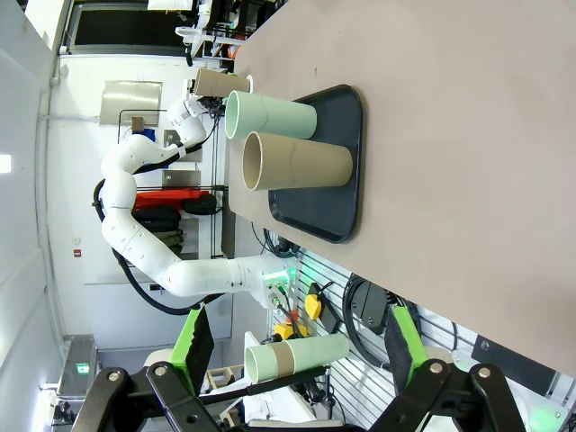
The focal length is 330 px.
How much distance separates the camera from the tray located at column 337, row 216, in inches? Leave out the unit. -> 21.5
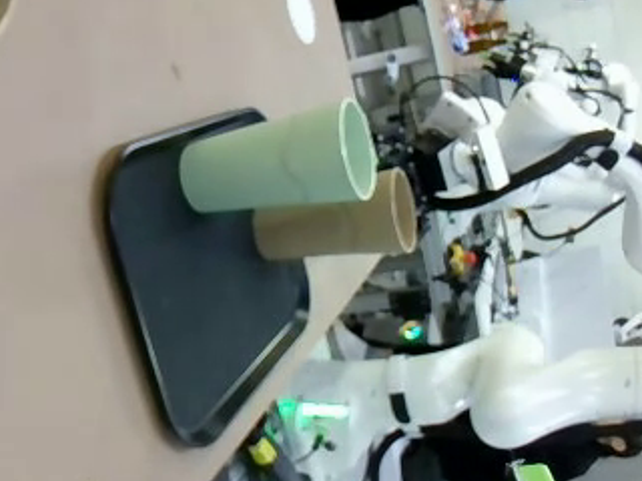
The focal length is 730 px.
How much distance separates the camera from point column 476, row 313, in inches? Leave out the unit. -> 100.8
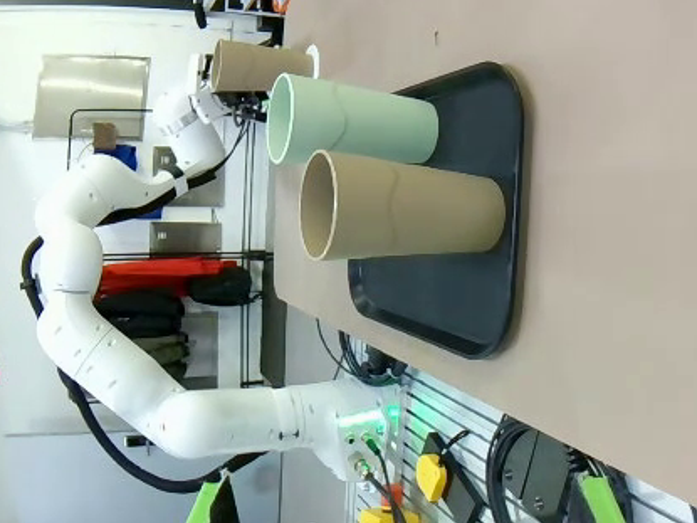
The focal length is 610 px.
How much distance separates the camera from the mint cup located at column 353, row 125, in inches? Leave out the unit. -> 22.0
